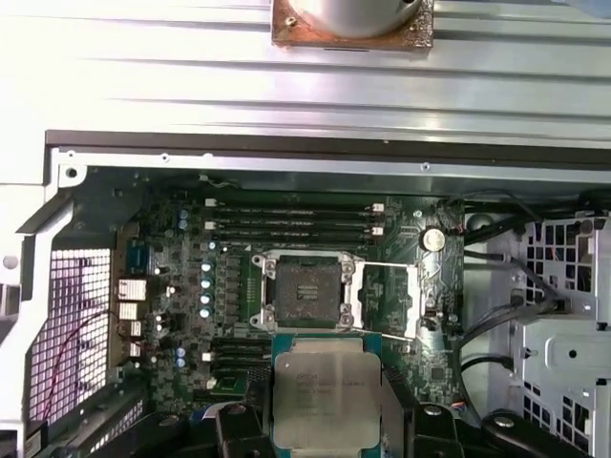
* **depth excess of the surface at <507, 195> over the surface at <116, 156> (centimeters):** 11
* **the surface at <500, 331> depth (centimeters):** 36
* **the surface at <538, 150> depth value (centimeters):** 20
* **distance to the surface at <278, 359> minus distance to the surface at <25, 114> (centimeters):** -22
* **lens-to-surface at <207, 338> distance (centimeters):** 34
